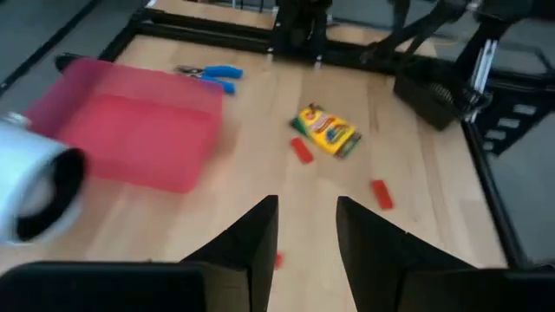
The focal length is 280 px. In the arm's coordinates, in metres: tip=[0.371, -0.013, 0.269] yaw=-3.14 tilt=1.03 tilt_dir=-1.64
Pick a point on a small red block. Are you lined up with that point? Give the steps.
Small red block: at (378, 185)
Going straight down, the gripper lands: below the image
Error right in the image ≈ 0.176 m
Error up in the image ≈ 0.197 m
Image right, in the arm's axes = (cos(yaw), sin(yaw)) = (cos(-3.14), sin(-3.14)) = (-1.000, -0.002)
Image up, in the arm's axes = (-sin(yaw), cos(yaw)) = (0.002, -1.000)
Move = error right × image right + error up × image up = 0.176 × (-1.000, -0.002) + 0.197 × (0.002, -1.000) = (-0.176, -0.197) m
Goal = tip + move = (0.371, -0.013) + (-0.176, -0.197) = (0.195, -0.210) m
Length of the move = √((-0.176)² + (-0.197)²) = 0.264 m
Lined up (within 0.02 m)? 0.264 ≥ 0.02, so no
